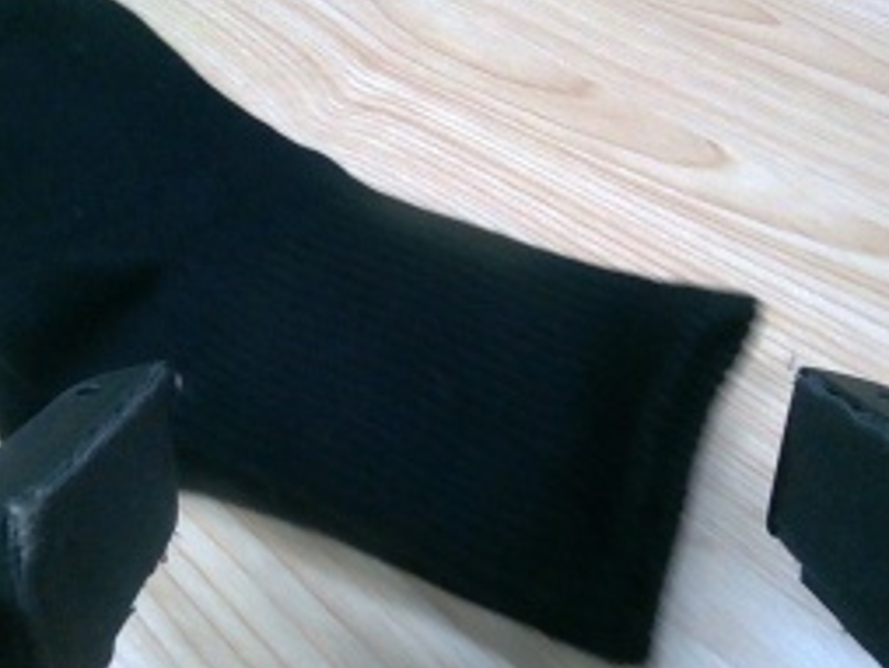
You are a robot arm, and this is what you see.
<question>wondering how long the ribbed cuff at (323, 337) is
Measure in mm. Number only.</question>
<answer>107</answer>
